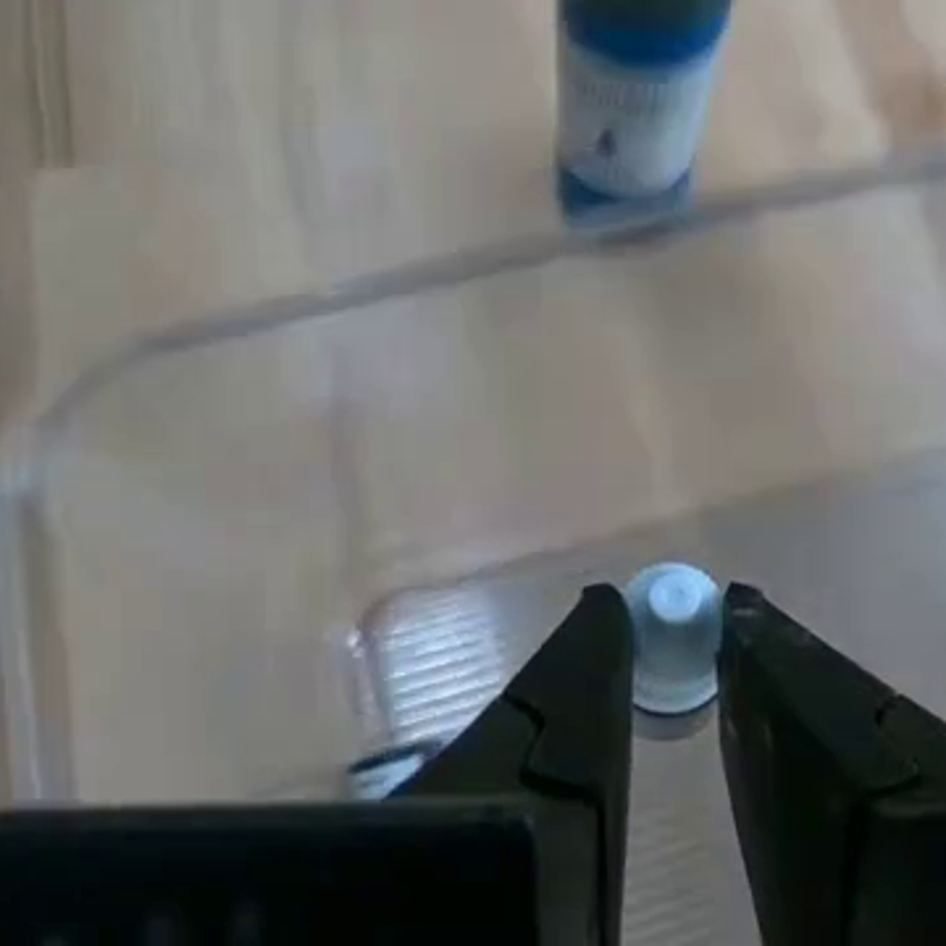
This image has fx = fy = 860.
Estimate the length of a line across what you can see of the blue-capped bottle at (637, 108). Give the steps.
Actual size ≈ 3.1 cm
Endpoints: (561, 107), (706, 110)
Size in pixels = sqrt((706 - 561)^2 + (110 - 107)^2) = 145 px
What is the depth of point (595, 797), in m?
0.061
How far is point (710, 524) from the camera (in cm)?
19.7
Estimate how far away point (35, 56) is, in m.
0.226
